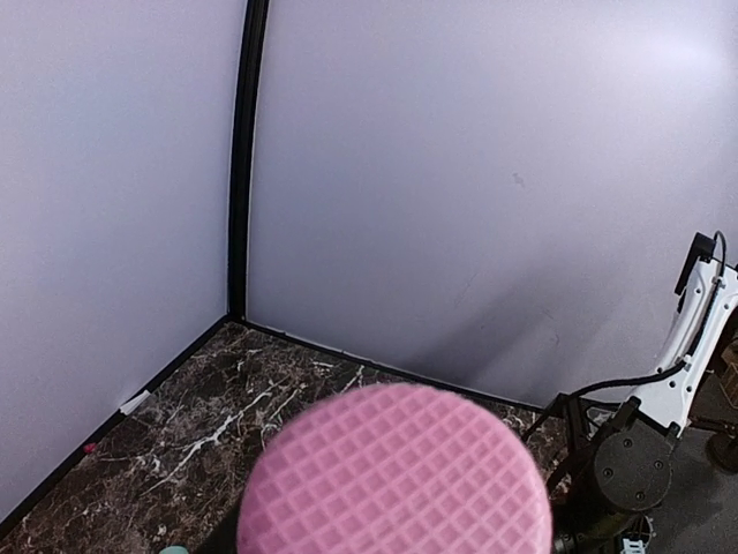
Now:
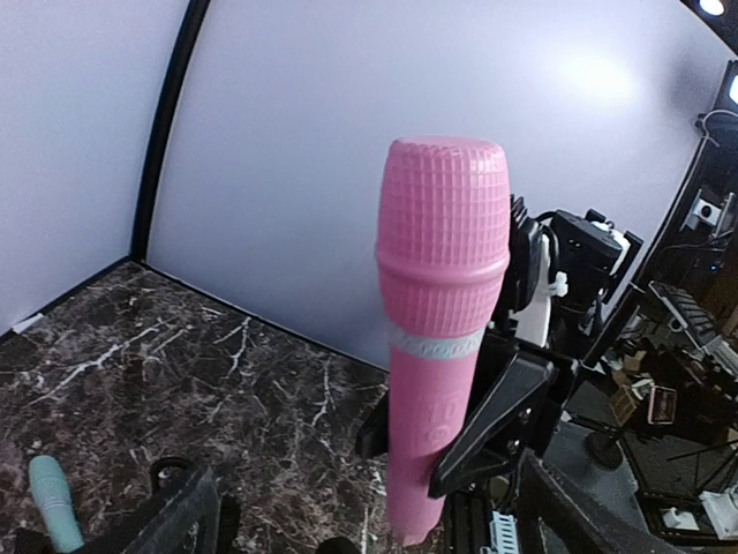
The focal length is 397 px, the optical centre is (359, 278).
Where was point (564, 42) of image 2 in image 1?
[640, 27]
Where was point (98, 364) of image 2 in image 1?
[214, 439]
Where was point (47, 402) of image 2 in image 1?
[167, 486]
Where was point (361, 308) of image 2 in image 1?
[475, 341]
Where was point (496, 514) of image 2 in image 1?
[626, 541]
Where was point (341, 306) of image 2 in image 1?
[455, 341]
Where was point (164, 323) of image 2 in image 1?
[276, 386]
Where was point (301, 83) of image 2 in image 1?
[379, 118]
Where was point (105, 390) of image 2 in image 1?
[226, 467]
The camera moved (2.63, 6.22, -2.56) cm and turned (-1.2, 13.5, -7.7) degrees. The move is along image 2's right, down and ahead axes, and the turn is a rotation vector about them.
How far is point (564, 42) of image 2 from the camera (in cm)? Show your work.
In image 1: (640, 27)
Lens distortion: too large to triangulate
Estimated depth ~ 54.0 cm
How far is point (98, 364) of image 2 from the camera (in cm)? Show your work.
In image 1: (214, 439)
Lens distortion: too large to triangulate
Estimated depth ~ 48.9 cm
